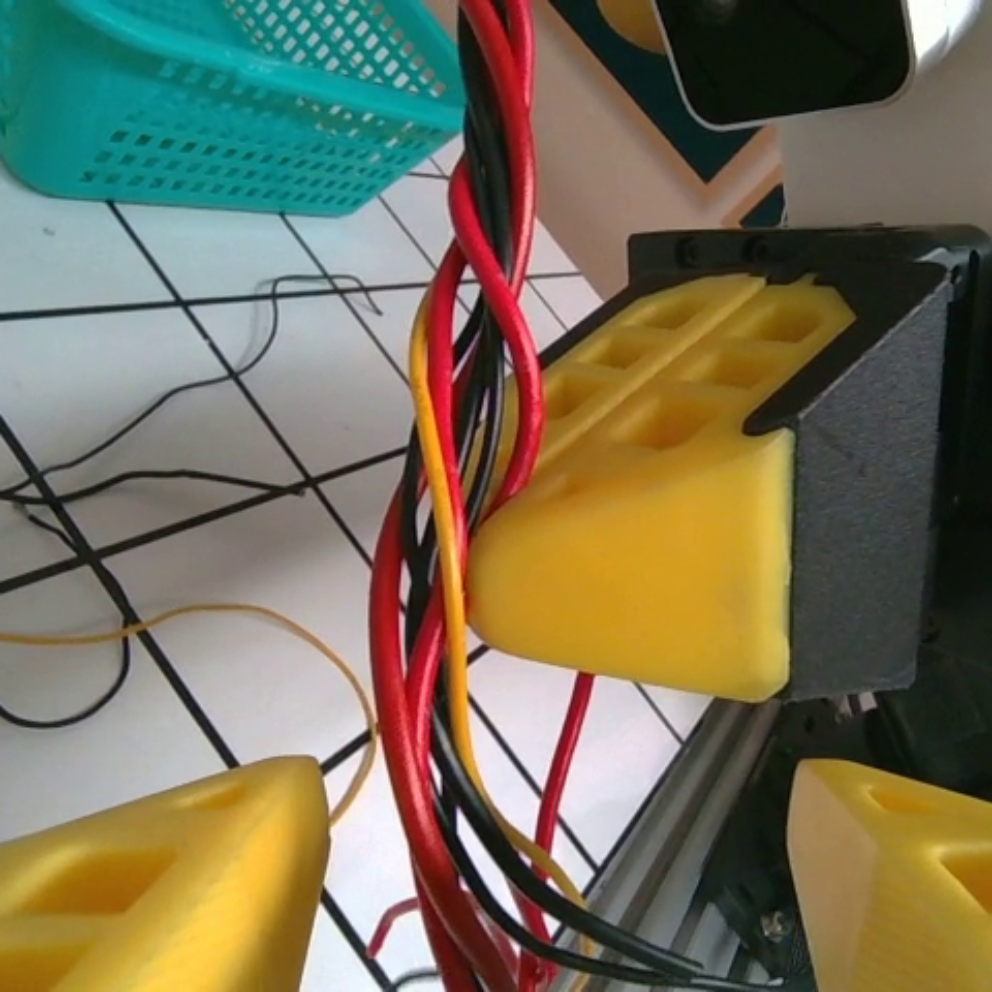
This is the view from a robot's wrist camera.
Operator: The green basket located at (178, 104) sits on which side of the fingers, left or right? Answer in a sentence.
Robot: To center on the green basket located at (178, 104), the arm must translate left.
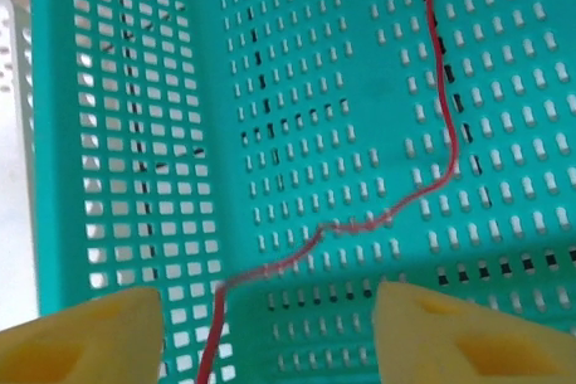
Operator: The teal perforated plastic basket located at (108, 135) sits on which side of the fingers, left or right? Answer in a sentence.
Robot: To center on the teal perforated plastic basket located at (108, 135), the arm must translate left.
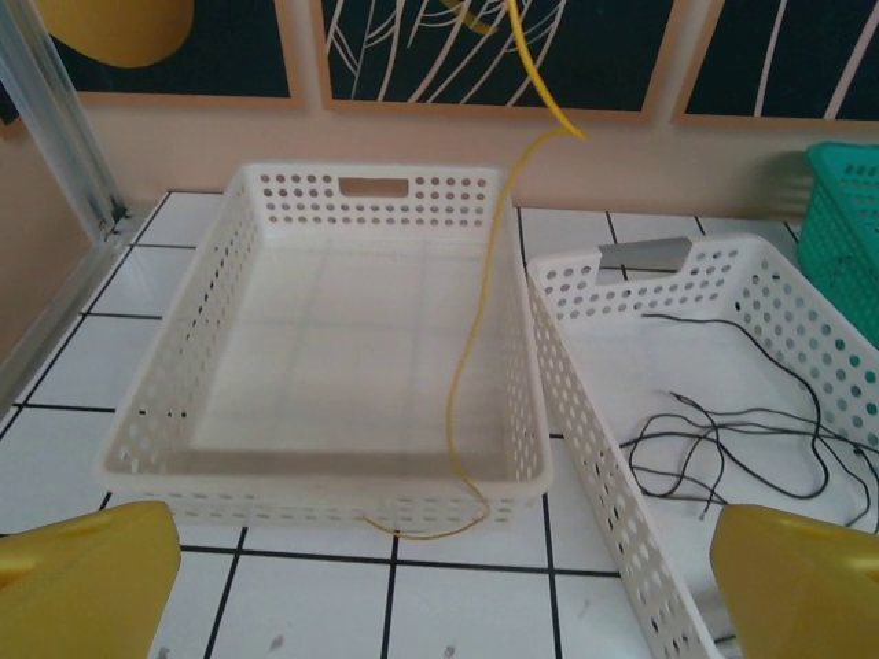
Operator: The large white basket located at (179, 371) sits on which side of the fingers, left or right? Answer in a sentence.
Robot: To center on the large white basket located at (179, 371), the arm must translate left.
